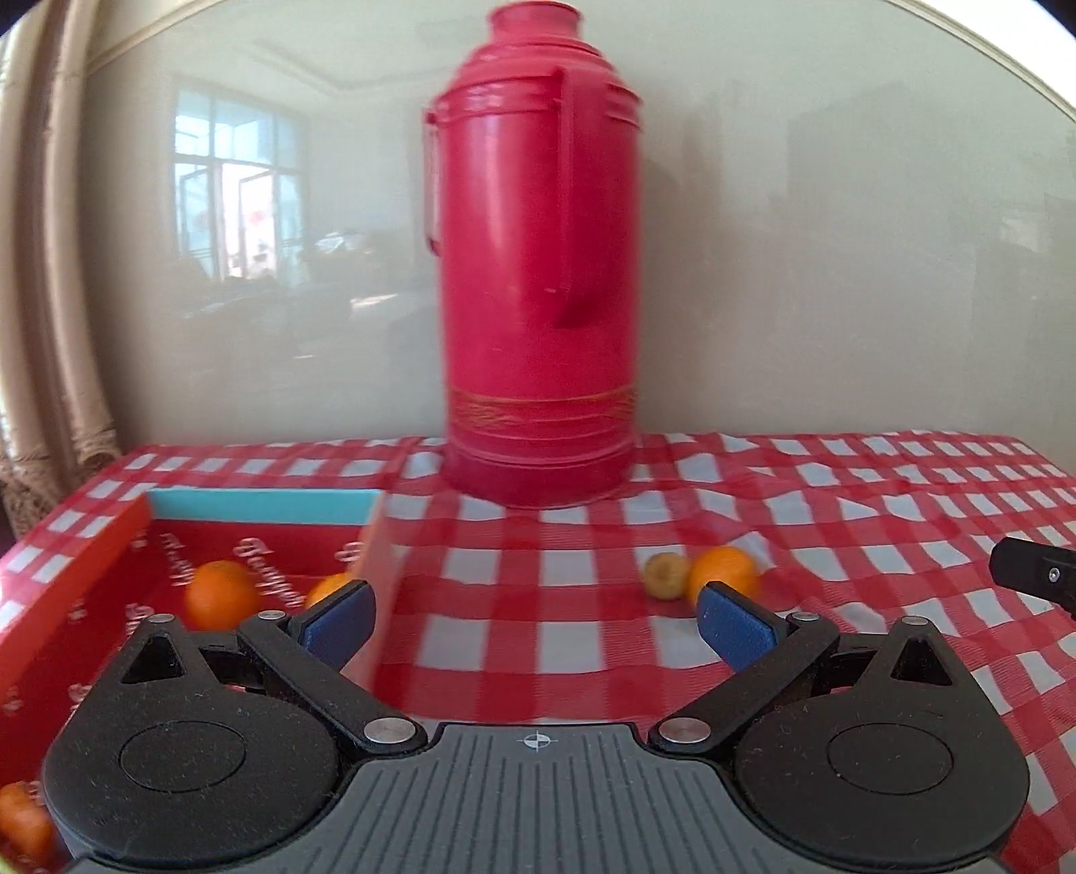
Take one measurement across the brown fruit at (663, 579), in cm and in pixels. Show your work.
Actual size ≈ 2.6 cm
Edges: (659, 600), (669, 552)
Size in the image = √((669 - 659)² + (600 - 552)²) = 49 px
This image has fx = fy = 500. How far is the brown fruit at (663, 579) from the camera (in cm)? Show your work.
Depth = focal length × actual size / size in the image = 500 × 2.6 / 49 = 26.5 cm
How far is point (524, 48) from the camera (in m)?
0.24
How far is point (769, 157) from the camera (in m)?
0.38
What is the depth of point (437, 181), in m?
0.30
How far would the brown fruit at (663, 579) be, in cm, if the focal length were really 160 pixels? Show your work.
Depth = focal length × actual size / size in the image = 160 × 2.6 / 49 = 8.5 cm
